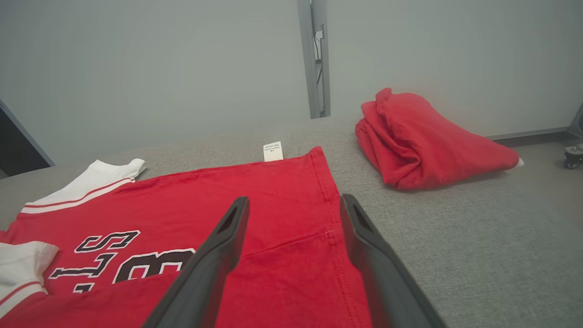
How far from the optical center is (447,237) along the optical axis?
19.4 centimetres

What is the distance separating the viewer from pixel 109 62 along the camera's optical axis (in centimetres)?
60.7

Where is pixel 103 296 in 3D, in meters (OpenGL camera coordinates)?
(-0.158, -0.095, -0.183)

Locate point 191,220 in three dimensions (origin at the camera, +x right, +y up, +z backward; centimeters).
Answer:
(-10.8, -4.1, -24.2)

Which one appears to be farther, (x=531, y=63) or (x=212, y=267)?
(x=531, y=63)

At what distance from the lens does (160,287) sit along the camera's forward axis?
0.184 metres

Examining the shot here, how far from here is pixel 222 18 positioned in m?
0.572

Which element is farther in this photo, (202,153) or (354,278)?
(202,153)

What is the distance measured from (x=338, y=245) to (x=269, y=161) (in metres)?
0.155

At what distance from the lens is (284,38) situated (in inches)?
23.79

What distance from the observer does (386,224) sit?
0.210 meters

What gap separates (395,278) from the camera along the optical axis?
66 millimetres

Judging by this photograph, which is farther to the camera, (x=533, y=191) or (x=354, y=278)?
(x=533, y=191)

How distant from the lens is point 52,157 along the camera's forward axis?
0.754m

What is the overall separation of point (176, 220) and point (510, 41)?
94.3 centimetres

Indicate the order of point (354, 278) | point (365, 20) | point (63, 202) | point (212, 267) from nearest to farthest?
point (212, 267)
point (354, 278)
point (63, 202)
point (365, 20)

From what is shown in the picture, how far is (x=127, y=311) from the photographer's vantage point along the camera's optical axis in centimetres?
17.6

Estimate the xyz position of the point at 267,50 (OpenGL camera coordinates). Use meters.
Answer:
(-0.068, 0.366, -0.618)

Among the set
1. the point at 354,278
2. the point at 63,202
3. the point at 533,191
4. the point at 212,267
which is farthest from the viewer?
the point at 63,202

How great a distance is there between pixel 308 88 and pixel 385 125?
18.06 inches

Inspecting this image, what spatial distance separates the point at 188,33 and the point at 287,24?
0.263 meters

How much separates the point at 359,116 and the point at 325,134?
100 millimetres

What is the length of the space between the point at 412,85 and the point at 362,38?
214 mm
